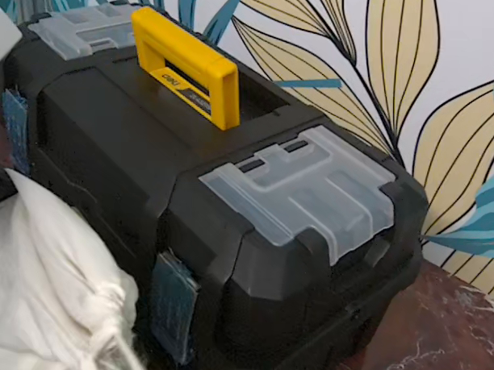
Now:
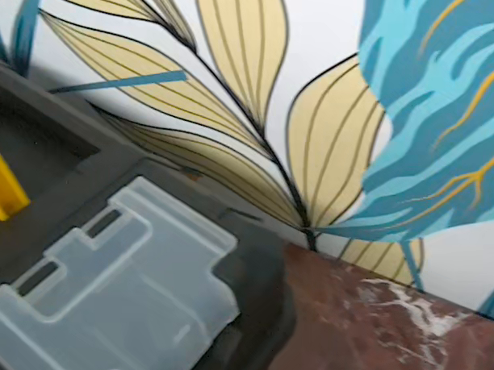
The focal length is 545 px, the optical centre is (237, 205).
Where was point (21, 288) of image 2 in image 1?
[241, 168]
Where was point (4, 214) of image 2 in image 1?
[224, 125]
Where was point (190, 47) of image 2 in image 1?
[351, 60]
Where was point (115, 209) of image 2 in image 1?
[305, 139]
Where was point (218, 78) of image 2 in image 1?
[368, 89]
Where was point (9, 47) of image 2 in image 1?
hidden
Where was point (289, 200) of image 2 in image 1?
hidden
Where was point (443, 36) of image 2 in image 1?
out of view
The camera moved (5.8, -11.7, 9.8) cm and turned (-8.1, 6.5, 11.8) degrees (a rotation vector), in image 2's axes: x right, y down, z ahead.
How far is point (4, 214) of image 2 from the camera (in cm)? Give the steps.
Same point in image 1: (224, 125)
Lens distortion: small, but non-square pixels can throw off triangulation
Depth ≈ 31.9 cm
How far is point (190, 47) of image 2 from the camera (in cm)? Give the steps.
Same point in image 1: (351, 60)
Lens distortion: small, but non-square pixels can throw off triangulation
Depth ≈ 48.2 cm
